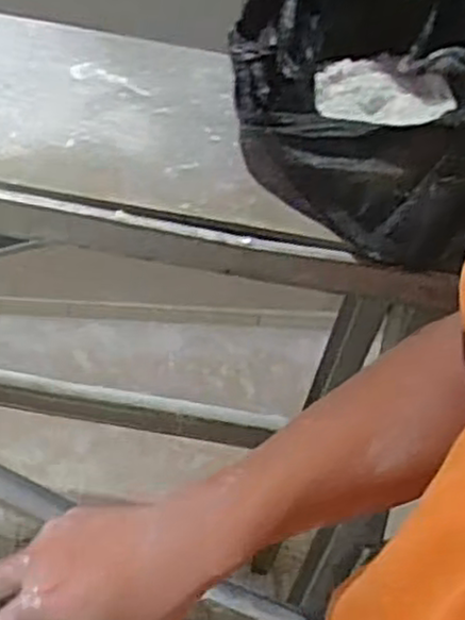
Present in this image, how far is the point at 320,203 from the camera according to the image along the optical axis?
23.87 inches

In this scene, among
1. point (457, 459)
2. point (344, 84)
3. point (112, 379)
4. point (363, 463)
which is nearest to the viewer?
point (457, 459)

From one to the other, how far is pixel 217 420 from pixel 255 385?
0.65 m

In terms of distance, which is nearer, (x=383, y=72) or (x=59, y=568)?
(x=59, y=568)

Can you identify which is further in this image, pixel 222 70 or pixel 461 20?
pixel 222 70

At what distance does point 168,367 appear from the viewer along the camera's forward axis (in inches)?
75.46

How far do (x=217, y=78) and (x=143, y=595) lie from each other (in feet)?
1.54

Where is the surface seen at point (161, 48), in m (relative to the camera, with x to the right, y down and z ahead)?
(-0.064, -0.220, 0.708)

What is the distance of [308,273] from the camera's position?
0.62 m

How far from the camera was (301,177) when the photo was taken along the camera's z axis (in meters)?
0.60

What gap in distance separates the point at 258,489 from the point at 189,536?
0.155 ft

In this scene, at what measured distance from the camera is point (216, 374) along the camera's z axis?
6.298 ft

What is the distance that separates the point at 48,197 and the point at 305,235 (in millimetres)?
193

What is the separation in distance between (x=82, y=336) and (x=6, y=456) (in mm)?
377

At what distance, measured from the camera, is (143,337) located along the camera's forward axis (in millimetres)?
1950

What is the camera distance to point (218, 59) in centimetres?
72.7

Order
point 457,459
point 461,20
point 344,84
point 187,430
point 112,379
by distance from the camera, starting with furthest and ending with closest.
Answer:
point 112,379
point 187,430
point 344,84
point 461,20
point 457,459

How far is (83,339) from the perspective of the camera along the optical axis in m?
1.87

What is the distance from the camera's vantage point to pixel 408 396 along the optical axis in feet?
1.58

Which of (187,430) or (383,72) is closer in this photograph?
(383,72)

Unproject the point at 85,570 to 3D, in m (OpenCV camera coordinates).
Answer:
(-0.079, 0.141, 0.400)

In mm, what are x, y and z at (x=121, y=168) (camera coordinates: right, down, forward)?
(-85, -105, 608)

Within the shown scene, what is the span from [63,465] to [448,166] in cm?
124.2
